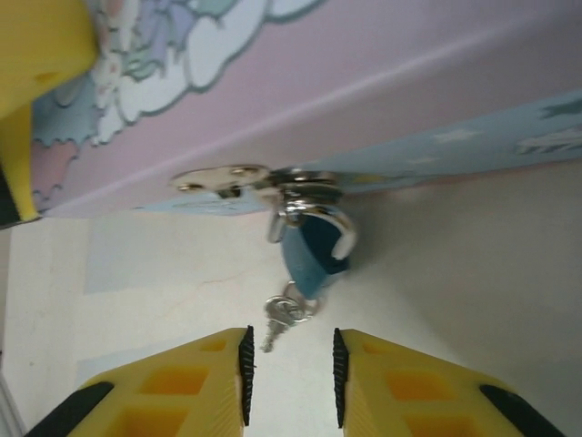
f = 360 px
Please state the horizontal and vertical adjustment that aligns the gripper's axis with the tiny dark bluish padlock seen at (307, 245).
Answer:
0.4cm right, 2.2cm up
Along the direction of approach, how far does the tiny dark bluish padlock seen at (307, 245) lie ahead of the tips?
Answer:
~1.6cm
